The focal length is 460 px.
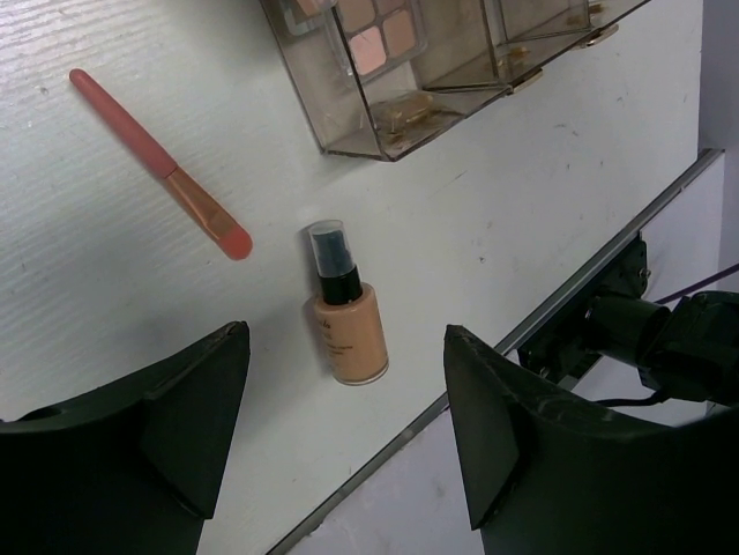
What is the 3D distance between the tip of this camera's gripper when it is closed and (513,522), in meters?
0.081

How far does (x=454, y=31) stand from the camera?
0.275 meters

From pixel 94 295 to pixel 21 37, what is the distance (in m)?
0.104

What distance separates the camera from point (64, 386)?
20.7 cm

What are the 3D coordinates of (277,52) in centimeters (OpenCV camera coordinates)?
(-4.1, -11.2, 22.1)

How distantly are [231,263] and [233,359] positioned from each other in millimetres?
114

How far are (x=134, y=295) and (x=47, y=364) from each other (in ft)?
0.154

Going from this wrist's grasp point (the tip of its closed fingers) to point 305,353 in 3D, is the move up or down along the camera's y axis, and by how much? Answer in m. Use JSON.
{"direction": "down", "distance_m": 0.027}

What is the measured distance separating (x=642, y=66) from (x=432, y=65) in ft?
0.840

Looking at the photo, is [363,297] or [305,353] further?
[305,353]

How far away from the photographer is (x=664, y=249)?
518 mm

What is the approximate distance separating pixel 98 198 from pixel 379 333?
15.7 cm

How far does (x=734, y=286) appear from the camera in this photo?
2.050 ft

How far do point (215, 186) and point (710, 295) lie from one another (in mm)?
387

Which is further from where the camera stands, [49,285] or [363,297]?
[363,297]

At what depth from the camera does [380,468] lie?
1.120ft

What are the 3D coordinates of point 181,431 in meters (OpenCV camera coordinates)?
(-0.038, 0.032, 0.096)

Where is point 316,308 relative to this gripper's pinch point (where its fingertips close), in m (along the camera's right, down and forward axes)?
(-0.019, -0.002, 0.107)

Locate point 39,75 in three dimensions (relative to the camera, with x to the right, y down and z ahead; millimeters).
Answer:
(-124, -80, 173)

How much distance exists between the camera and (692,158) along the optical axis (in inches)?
19.80

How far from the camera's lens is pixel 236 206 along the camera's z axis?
23.0 centimetres

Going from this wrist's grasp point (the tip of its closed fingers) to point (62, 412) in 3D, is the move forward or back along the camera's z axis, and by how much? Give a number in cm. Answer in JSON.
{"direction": "back", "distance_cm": 7.4}

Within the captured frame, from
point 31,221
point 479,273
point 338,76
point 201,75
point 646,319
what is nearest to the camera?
point 31,221

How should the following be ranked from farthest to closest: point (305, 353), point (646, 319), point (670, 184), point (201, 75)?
point (670, 184) > point (646, 319) > point (305, 353) > point (201, 75)

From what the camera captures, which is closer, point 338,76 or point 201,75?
point 201,75

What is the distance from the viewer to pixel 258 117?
0.736ft

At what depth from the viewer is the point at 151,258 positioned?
214mm
